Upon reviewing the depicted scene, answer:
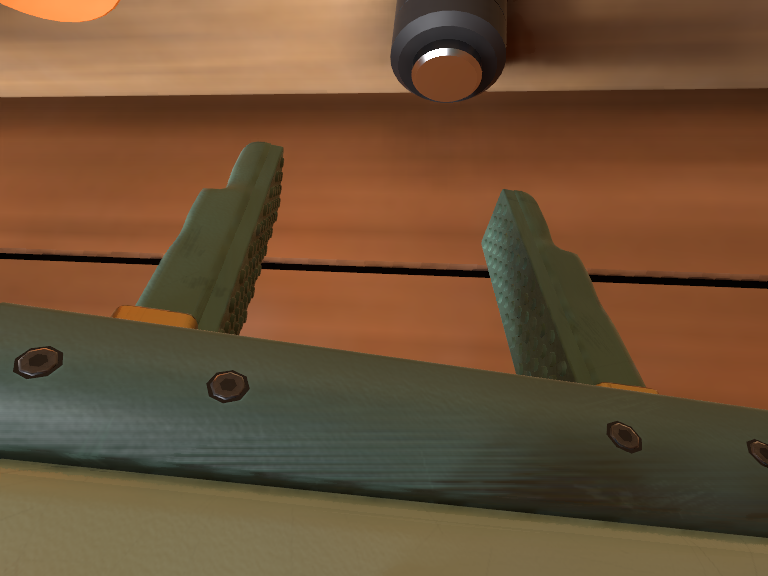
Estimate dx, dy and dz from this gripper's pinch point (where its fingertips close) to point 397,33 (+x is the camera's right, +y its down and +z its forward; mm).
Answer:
(3, -58, 20)

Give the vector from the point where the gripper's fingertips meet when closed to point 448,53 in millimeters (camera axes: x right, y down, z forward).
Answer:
(19, -49, 14)

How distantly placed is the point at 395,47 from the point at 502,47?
0.036 m

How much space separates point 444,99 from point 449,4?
0.103 ft

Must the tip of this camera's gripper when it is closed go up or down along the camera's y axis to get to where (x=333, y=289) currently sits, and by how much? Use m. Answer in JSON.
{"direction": "down", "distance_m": 0.027}

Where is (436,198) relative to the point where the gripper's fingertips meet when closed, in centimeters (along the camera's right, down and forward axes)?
(2.2, -1.3, 7.7)

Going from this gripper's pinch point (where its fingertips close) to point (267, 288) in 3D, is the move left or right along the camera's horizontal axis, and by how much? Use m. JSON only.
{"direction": "left", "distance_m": 0.052}

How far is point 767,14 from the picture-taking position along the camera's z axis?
0.592 feet

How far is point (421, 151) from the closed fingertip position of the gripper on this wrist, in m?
0.097

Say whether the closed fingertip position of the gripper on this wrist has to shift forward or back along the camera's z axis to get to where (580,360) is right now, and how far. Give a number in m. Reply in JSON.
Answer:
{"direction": "back", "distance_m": 0.054}

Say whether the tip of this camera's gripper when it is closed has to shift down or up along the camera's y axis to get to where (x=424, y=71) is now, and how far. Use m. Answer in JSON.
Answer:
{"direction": "up", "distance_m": 0.046}

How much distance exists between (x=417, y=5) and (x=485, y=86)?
0.120 feet

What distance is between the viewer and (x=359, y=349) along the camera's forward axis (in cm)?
20.5

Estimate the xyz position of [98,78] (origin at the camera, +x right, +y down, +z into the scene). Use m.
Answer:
(-0.135, -0.099, 0.242)

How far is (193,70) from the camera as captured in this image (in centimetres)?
23.1

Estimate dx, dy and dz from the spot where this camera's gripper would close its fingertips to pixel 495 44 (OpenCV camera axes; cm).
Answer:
(3.5, -5.3, 1.6)

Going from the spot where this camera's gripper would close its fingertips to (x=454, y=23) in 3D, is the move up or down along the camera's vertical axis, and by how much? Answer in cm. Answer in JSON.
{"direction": "up", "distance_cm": 5.7}

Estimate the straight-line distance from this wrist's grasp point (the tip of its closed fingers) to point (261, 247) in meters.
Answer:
0.047

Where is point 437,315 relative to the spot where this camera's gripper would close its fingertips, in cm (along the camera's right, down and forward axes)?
(2.0, 3.8, 5.6)

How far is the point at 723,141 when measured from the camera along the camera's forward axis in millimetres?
222
